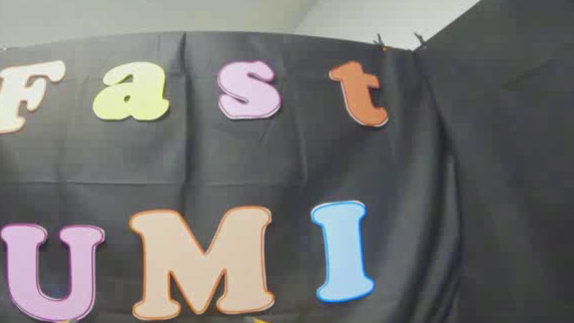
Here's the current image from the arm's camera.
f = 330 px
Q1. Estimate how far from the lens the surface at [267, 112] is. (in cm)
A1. 88.2 centimetres.

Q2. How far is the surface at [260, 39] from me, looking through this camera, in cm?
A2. 101.1 centimetres.

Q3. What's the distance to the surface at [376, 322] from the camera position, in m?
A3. 0.725 metres.

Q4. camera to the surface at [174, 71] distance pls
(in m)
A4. 0.872 metres.

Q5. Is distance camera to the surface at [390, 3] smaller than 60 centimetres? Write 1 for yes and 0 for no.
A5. 0

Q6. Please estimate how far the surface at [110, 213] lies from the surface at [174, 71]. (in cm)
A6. 49.2 centimetres.

